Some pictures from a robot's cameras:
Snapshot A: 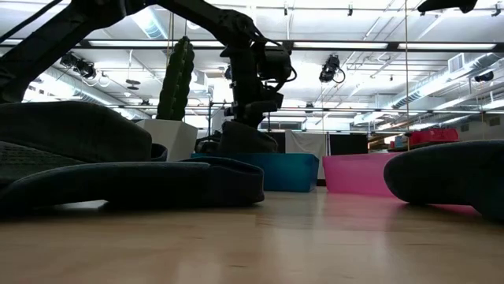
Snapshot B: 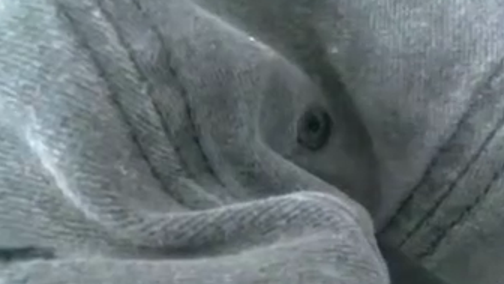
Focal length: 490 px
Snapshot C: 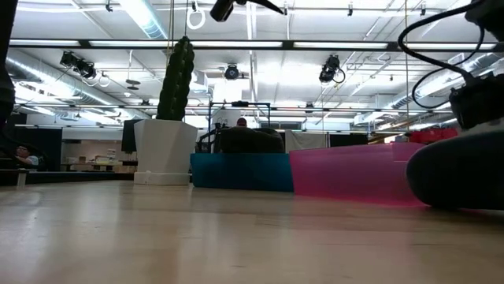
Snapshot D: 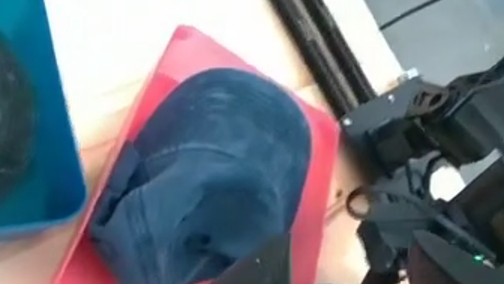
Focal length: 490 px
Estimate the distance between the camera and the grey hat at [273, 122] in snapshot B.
89 mm.
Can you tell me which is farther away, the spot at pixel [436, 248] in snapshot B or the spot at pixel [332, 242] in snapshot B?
The spot at pixel [436, 248] in snapshot B.
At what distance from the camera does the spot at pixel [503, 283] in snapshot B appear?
95 mm.
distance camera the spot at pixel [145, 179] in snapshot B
79 mm.
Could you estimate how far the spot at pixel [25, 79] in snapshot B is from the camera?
77 mm.
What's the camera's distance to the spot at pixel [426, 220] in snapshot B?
94 mm.
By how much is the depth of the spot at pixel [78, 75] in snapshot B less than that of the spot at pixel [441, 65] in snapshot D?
2567 mm.
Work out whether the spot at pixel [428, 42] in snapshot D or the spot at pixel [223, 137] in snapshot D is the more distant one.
The spot at pixel [428, 42] in snapshot D.
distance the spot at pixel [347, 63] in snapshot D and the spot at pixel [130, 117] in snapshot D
344 mm.
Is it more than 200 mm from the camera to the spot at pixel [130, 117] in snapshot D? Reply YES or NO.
YES.
